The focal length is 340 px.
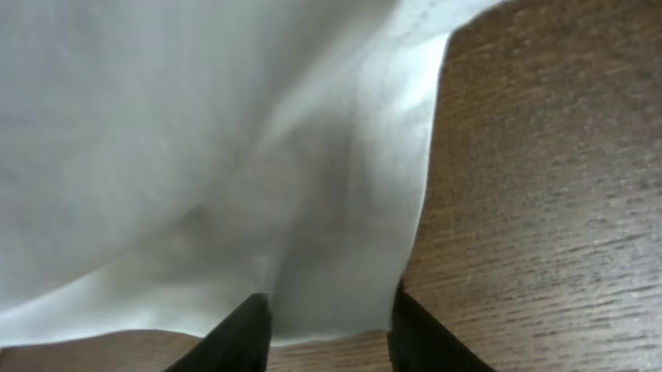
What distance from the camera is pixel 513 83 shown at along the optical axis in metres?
0.078

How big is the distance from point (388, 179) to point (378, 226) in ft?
0.045

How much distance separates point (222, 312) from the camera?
0.116 m

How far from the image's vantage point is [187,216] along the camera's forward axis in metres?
0.108

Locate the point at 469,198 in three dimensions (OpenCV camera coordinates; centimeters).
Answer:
(3.5, 0.3, 8.7)

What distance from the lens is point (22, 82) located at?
11.0 centimetres

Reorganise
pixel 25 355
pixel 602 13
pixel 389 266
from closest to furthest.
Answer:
pixel 602 13
pixel 389 266
pixel 25 355

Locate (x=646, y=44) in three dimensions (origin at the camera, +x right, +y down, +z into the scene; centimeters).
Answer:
(6.5, -2.9, 7.1)

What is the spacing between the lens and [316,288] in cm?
10.4

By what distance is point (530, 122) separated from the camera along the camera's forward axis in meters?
0.079

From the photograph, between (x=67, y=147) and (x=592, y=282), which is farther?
(x=67, y=147)

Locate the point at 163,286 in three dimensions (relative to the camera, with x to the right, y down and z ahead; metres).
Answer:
(-0.058, 0.035, 0.117)

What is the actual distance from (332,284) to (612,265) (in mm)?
72

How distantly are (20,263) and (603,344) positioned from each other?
196 mm

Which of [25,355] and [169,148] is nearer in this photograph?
[169,148]

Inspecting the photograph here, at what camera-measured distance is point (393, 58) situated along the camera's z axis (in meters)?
0.081

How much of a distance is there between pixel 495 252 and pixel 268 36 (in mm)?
81

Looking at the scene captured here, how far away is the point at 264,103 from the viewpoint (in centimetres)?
9.2

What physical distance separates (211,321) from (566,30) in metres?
0.131

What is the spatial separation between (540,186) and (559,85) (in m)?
0.023

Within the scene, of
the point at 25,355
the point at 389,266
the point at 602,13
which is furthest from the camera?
the point at 25,355

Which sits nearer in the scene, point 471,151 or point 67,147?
point 471,151

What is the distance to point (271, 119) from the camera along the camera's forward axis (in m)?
0.093
